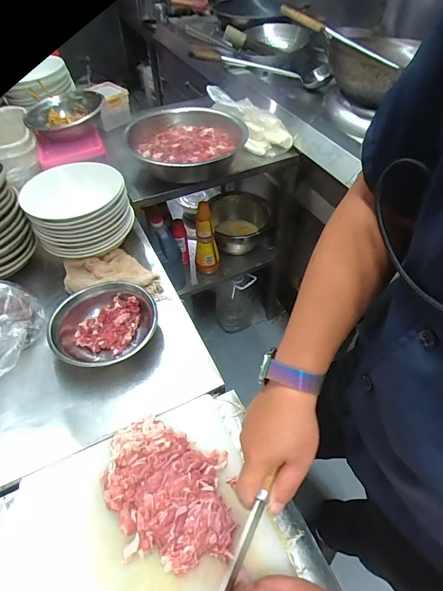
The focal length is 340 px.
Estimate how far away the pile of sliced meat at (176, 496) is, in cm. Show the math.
Endpoints: (168, 426), (168, 572)
Actual size: about 18.7 cm
Size in pixels = 572 - 426 = 146 px
Distance from the camera = focal length * actual size / size in pixels = 340 * 18.7 / 146 = 43.5 cm
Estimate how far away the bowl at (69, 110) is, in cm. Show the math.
Endpoints: (24, 122), (103, 100)
Actual size: about 17.1 cm
Size in pixels = sqrt((103 - 24)^2 + (122 - 100)^2) = 82 px
Distance from the camera = focal length * actual size / size in pixels = 340 * 17.1 / 82 = 70.9 cm
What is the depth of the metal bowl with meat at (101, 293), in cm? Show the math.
Endpoints: (48, 324), (157, 324)
Actual size: about 19.1 cm
Size in pixels = 157 - 48 = 109 px
Distance from the camera = focal length * actual size / size in pixels = 340 * 19.1 / 109 = 59.6 cm
